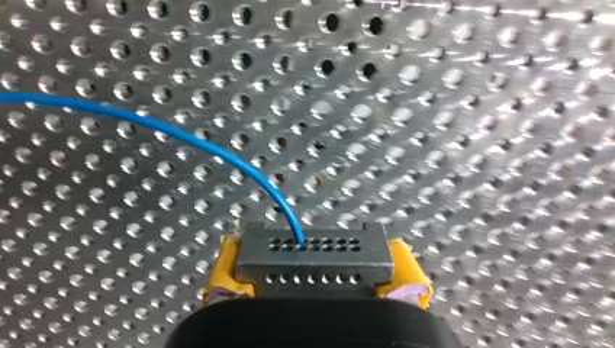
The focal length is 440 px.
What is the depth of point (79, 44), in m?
0.214
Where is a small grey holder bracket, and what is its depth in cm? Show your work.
Pixel: (334, 267)
Opposite edges: (237, 260), (390, 260)
Apparent span = 390 - 237 = 153 px
Actual span ≈ 4.0 cm
Distance from the camera = focal length · actual span / apparent span = 440 · 4.0 / 153 = 11.5 cm
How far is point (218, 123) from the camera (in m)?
0.223
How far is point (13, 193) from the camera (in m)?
0.250
